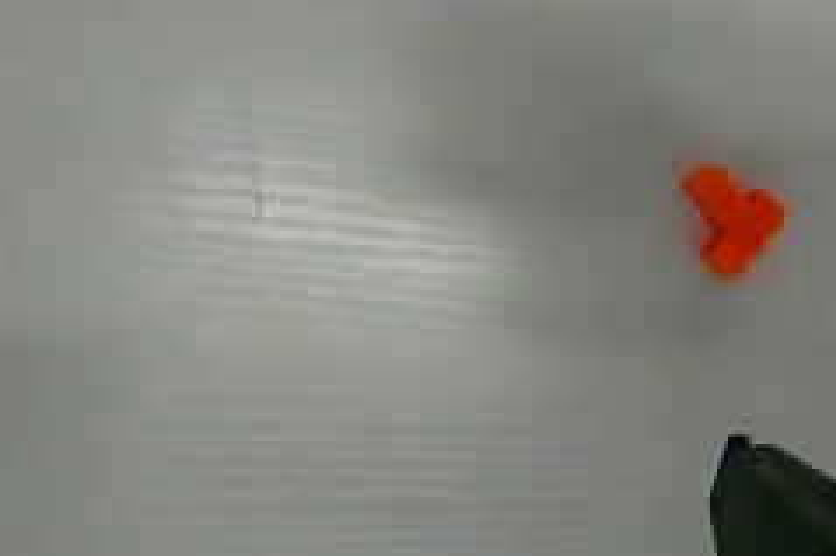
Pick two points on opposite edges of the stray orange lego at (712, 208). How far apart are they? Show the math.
Real size ~ 2.7 cm
Edges: (683, 185), (762, 249)
Apparent size = sqrt((762 - 683)**2 + (249 - 185)**2) = 102 px
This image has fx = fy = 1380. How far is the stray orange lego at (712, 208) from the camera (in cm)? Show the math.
Distance from the camera = focal length * real size / apparent size = 1380 * 2.7 / 102 = 36.5 cm
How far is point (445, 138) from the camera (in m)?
0.336
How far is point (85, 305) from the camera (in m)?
0.310
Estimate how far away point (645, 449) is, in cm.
35.8
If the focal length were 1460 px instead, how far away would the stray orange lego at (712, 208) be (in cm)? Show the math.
Distance from the camera = focal length * real size / apparent size = 1460 * 2.7 / 102 = 38.6 cm
